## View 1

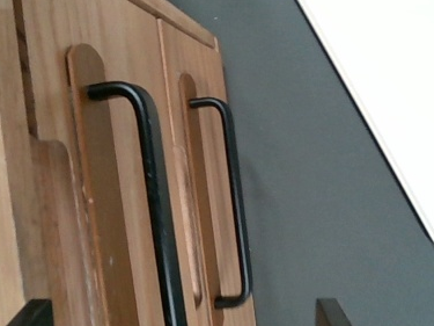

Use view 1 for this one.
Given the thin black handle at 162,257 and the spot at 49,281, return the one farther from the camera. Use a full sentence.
Of the pair the thin black handle at 162,257 and the spot at 49,281, the one farther out is the thin black handle at 162,257.
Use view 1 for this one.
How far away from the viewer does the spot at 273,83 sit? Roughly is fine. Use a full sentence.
The spot at 273,83 appears at a camera distance of 0.48 m.
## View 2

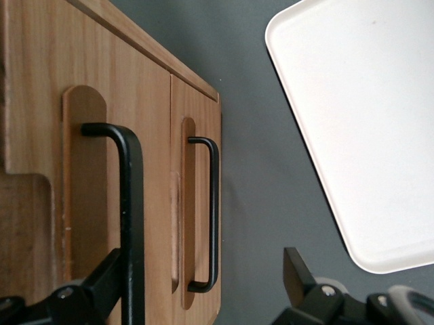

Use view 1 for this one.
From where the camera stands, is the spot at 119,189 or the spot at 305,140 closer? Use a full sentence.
When the spot at 119,189 and the spot at 305,140 are compared by distance to the camera, the closer is the spot at 119,189.
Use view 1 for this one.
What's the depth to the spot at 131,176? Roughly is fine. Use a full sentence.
The spot at 131,176 has a depth from the camera of 0.25 m.
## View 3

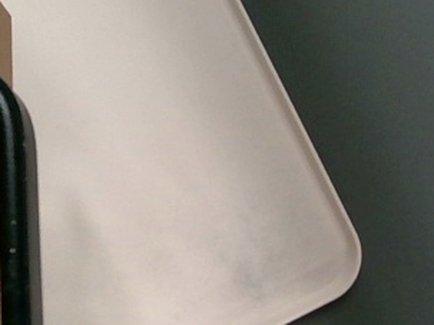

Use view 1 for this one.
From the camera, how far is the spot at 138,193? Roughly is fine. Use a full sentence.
From the lens, the spot at 138,193 is about 0.25 m away.
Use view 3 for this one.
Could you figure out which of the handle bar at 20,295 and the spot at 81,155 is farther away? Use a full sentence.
Of the handle bar at 20,295 and the spot at 81,155, the one farther from the camera is the spot at 81,155.
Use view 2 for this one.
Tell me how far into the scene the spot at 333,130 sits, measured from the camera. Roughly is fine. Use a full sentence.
The camera is separated from the spot at 333,130 by 0.37 m.
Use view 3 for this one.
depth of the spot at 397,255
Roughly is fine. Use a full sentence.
The spot at 397,255 sits 0.40 m from the camera.
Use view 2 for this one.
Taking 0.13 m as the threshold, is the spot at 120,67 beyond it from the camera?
yes
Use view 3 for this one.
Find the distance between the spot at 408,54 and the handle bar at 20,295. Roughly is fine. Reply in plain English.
Straight-line distance, the spot at 408,54 to the handle bar at 20,295: 0.38 m.
